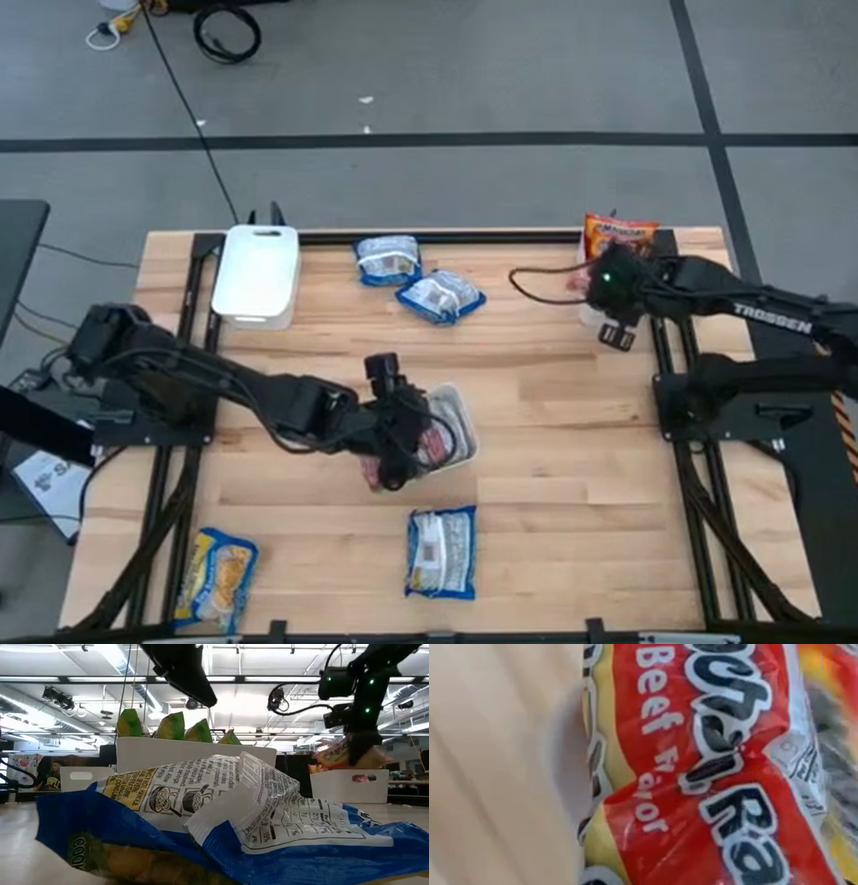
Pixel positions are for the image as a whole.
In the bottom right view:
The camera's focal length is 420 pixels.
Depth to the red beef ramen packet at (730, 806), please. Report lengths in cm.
Roughly 6.3 cm.

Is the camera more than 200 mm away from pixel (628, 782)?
No

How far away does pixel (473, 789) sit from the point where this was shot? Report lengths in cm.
Pixel (473, 789) sits about 17.9 cm away.

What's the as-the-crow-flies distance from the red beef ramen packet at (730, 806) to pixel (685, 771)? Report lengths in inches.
Straight line: 0.4 in.

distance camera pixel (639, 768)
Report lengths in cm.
Pixel (639, 768) sits about 7.5 cm away.

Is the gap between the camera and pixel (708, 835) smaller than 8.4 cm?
Yes

